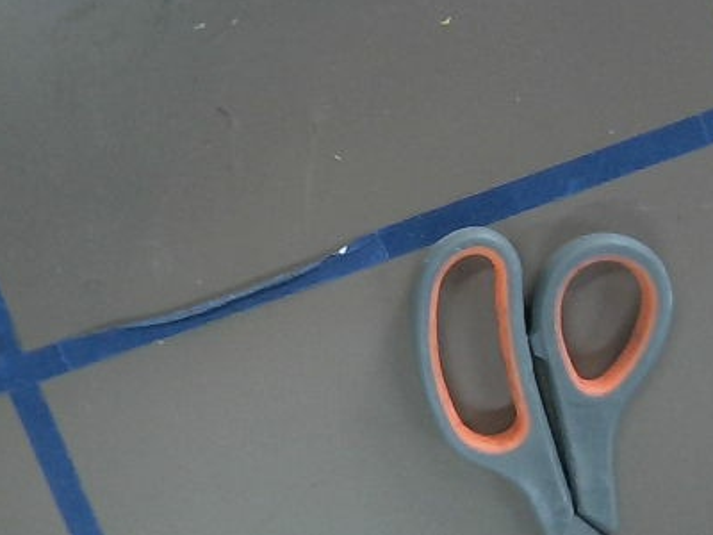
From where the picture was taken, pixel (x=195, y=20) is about 24.1cm away.
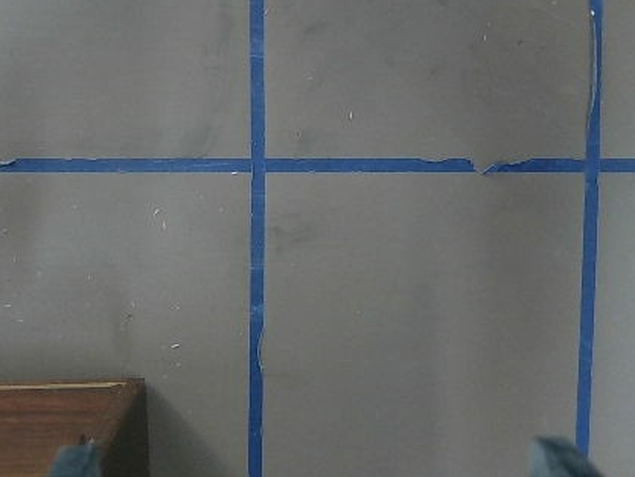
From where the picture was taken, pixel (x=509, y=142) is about 51.3cm away.
